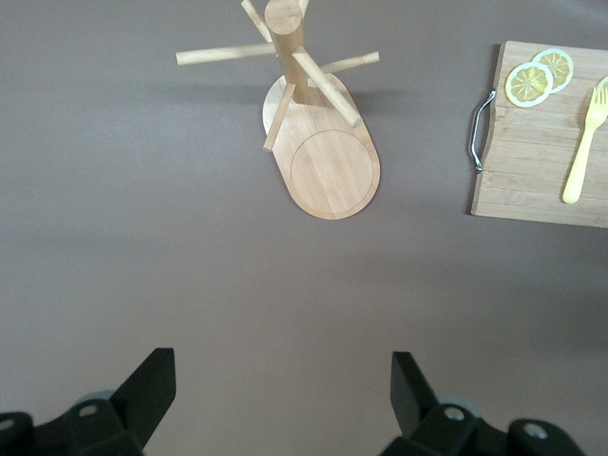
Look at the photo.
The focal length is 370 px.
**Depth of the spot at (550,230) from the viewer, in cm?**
About 55.1 cm.

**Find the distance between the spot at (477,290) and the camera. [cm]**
About 56.9 cm.

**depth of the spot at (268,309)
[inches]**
About 22.8 in.

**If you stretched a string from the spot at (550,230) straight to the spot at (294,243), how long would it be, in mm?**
About 387 mm.

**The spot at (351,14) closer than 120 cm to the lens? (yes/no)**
Yes.

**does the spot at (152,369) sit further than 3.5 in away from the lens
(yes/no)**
Yes.

